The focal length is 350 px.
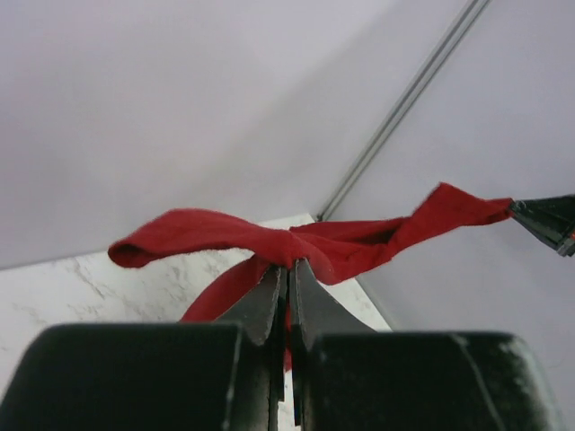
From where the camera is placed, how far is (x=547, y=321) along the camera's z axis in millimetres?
686

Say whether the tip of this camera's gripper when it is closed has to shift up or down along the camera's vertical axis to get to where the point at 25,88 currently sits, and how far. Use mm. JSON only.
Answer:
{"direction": "up", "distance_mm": 168}

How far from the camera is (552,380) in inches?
27.29

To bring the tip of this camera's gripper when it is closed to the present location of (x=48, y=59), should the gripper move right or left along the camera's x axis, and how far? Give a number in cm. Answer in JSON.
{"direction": "left", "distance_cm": 27.5}

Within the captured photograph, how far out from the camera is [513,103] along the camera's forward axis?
68.5 centimetres

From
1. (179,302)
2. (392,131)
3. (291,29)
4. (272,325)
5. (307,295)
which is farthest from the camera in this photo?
(392,131)

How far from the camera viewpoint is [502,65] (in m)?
0.691

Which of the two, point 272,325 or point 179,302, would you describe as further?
point 179,302

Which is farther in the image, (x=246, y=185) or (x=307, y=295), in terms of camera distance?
(x=246, y=185)

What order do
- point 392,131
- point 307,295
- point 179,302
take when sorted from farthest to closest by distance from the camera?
point 392,131 > point 179,302 > point 307,295

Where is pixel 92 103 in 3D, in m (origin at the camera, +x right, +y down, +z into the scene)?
(-0.265, -0.149, 0.460)

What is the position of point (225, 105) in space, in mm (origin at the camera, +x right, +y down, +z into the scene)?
(-112, -184, 580)

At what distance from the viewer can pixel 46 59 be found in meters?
0.394

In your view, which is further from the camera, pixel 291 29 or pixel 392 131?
pixel 392 131

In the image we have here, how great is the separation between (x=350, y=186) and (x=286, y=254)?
89.2 centimetres

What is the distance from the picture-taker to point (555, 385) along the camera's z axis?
69.0 cm

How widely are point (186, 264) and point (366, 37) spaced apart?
57.9 cm

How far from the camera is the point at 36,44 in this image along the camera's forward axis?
378mm

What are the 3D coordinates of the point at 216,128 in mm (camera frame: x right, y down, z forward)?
(-131, -153, 611)

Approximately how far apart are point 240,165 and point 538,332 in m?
0.691

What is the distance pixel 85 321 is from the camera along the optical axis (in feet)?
1.980

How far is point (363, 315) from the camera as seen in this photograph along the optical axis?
2.916 feet

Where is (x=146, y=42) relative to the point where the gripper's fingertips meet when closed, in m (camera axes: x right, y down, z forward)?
(-0.181, -0.237, 0.288)

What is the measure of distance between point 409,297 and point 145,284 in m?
0.638

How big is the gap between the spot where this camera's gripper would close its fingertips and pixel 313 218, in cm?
93.7

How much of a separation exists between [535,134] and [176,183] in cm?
69.0

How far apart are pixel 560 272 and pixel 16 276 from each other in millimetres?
990
